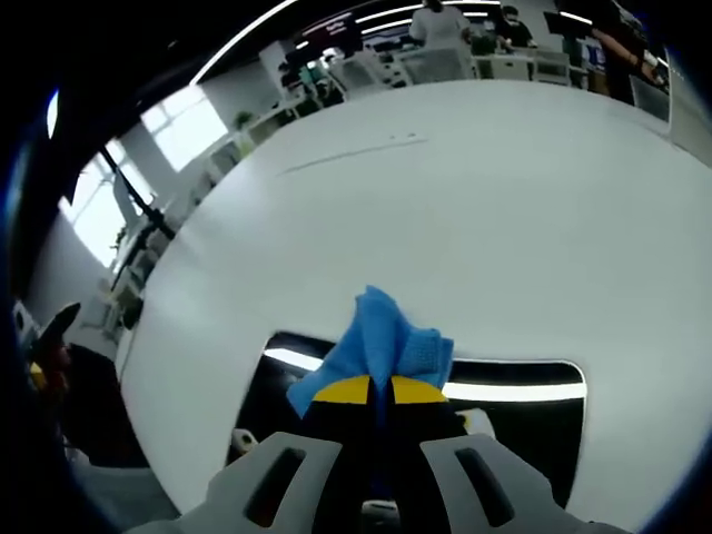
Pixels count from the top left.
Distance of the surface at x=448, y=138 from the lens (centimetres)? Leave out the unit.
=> 29.6
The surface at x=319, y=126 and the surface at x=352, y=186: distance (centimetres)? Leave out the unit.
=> 49.8
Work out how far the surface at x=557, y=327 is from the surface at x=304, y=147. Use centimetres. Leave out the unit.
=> 59.2
